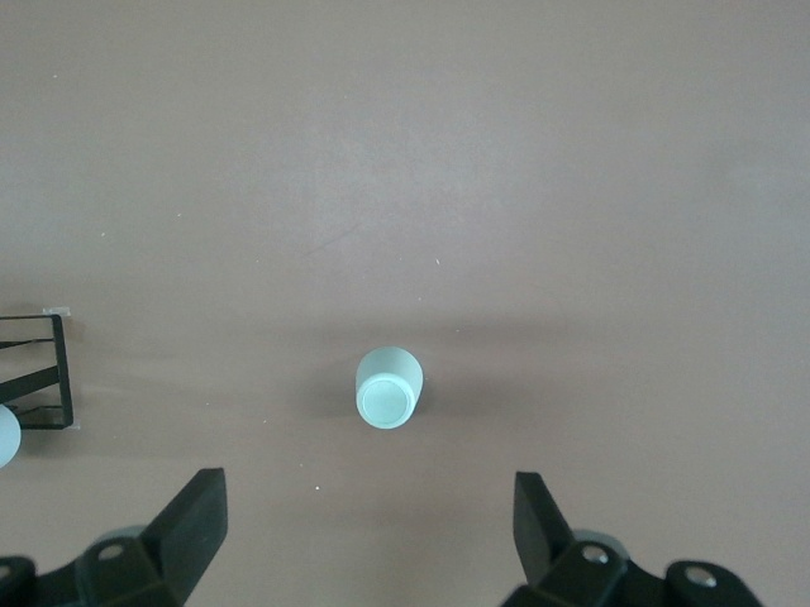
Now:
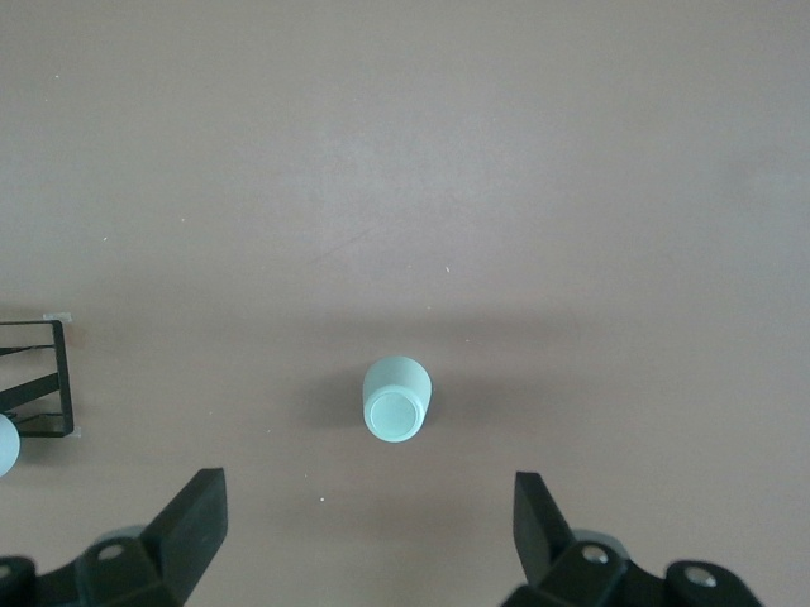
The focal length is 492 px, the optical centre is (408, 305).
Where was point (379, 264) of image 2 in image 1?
[370, 257]
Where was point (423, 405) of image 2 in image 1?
[414, 393]
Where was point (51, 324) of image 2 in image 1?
[50, 318]
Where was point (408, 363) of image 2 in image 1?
[399, 353]
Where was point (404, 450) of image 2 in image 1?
[396, 439]
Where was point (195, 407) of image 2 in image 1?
[192, 399]
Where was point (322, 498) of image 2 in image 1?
[317, 487]
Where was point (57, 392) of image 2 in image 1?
[57, 385]
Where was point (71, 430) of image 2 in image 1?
[71, 422]
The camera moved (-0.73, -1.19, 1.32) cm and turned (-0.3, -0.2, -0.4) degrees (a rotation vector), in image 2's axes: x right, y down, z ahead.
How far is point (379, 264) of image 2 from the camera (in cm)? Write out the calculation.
In image 1: (370, 257)
Lens distortion: small
Corrected for the turn = (370, 257) rotated by (0.3, 0.2, 0.4) degrees = (372, 254)
Disparity in y = 254 - 264 = -10 px
Pixels from centre = 254 - 305 = -51 px
Depth = (focal length * move down - pixels from centre * move ahead) / disparity = (492 * (-1.19) - (-51) * 1.32) / (-10) = (-585.48 - (-67.32)) / (-10) = -518.16 / (-10) = 51.8 cm
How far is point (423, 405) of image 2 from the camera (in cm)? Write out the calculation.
In image 1: (414, 393)
Lens distortion: small
Corrected for the turn = (414, 393) rotated by (0.3, 0.2, 0.4) degrees = (415, 390)
Disparity in y = 390 - 405 = -15 px
Pixels from centre = 390 - 305 = 85 px
Depth = (focal length * move down - pixels from centre * move ahead) / disparity = (492 * (-1.19) - 85 * 1.32) / (-15) = (-585.48 - 112.2) / (-15) = -697.68 / (-15) = 46.5 cm
